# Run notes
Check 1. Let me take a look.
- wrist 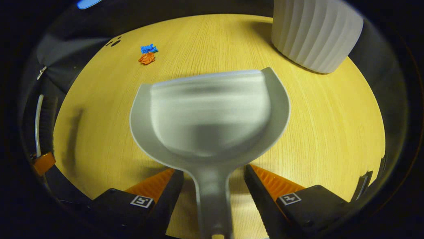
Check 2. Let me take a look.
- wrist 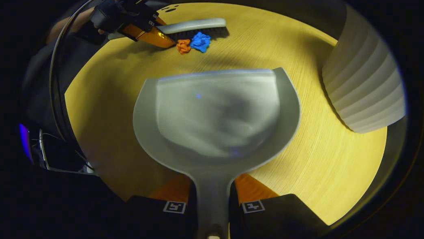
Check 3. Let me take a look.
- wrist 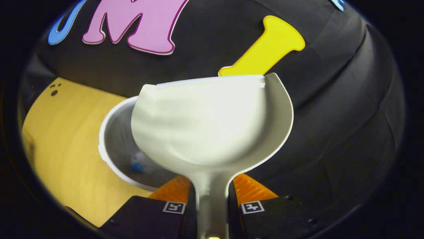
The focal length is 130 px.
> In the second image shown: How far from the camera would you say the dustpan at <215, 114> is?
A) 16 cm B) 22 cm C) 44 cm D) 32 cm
A)
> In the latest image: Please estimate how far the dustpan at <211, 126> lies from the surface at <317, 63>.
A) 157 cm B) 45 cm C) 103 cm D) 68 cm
B)
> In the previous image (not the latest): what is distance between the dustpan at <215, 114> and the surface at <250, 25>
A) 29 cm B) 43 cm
A)
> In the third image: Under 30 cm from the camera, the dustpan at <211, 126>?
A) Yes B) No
A)
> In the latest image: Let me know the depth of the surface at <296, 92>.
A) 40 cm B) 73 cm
A)
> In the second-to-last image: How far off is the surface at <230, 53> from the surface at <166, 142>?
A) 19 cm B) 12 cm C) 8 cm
A)
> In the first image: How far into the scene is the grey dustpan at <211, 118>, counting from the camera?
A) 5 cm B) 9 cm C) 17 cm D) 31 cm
C)
